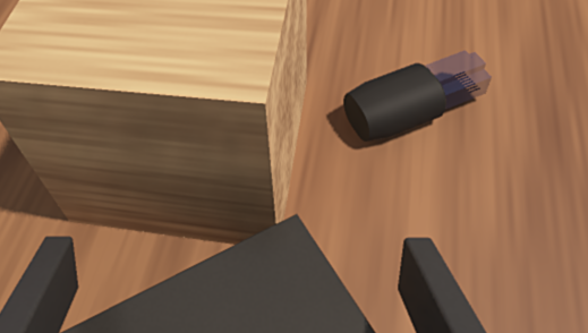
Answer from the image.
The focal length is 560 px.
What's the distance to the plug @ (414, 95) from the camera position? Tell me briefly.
Approximately 14.9 cm.
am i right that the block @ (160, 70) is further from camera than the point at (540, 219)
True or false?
false
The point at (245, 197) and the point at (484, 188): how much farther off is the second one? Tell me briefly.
By about 2.8 cm.
